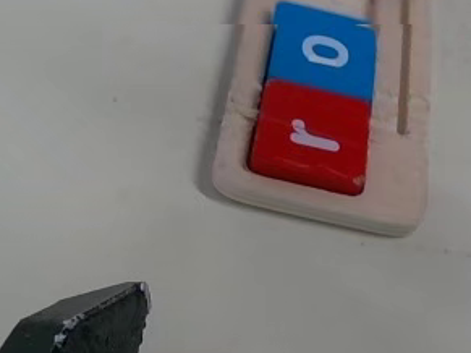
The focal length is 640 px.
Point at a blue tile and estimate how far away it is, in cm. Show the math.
Position in the image: (326, 51)
Endpoints: (273, 40), (375, 61)
Span in pixels = √((375 - 273)² + (61 - 40)²) = 104 px
Actual span ≈ 3.1 cm
Distance = focal length · actual span / span in pixels = 640 · 3.1 / 104 = 19.1 cm
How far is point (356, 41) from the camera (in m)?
0.192
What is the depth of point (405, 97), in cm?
19.0
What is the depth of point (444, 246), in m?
0.170
